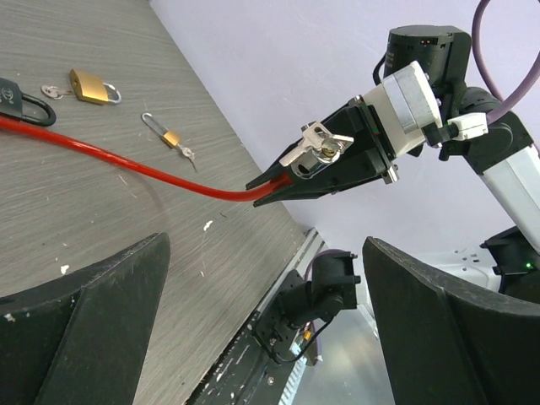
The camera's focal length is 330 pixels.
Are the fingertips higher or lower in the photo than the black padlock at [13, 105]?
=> In the photo, the fingertips appear lower than the black padlock at [13, 105].
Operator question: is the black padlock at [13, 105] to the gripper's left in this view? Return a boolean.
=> true
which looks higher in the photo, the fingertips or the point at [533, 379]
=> The fingertips are higher in the photo.
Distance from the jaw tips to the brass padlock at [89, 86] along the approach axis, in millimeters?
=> 341 millimeters forward.
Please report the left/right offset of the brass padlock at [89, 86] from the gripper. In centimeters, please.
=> 25.6 centimeters to the left or so.
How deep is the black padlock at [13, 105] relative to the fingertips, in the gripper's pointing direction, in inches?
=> Something like 8.8 inches.
